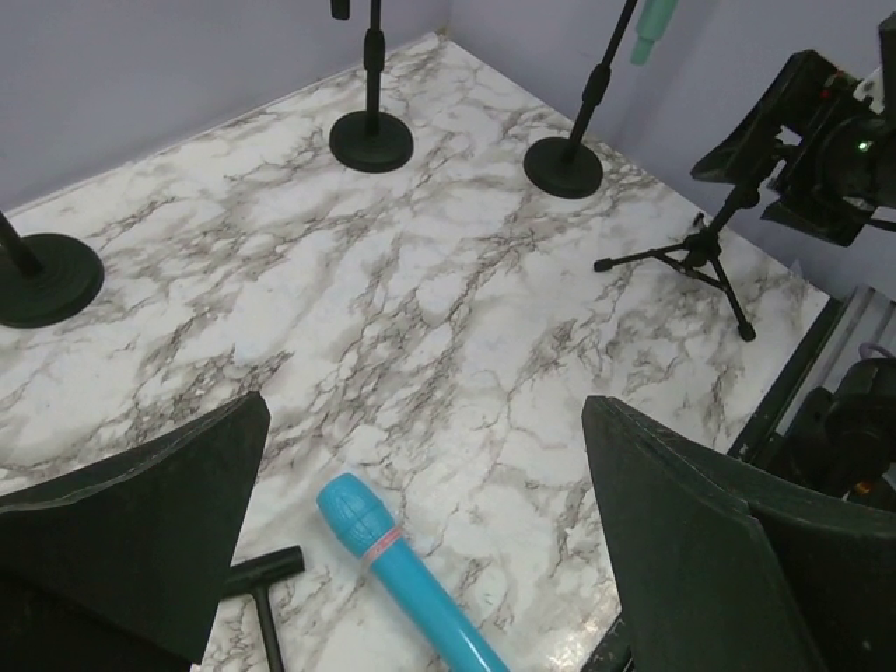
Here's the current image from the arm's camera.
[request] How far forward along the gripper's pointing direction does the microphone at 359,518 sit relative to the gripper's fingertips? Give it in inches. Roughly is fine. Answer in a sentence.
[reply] Depth-wise, along the approach, the microphone at 359,518 lies in front of the fingers by 3 in.
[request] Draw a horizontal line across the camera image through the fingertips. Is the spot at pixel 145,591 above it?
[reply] No.
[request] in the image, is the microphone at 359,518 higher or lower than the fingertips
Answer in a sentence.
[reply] In the image, the microphone at 359,518 appears lower than the fingertips.
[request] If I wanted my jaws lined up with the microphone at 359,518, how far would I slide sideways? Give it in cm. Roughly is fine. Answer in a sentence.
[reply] To be in line with the microphone at 359,518, the fingertips should slide 7 cm left.
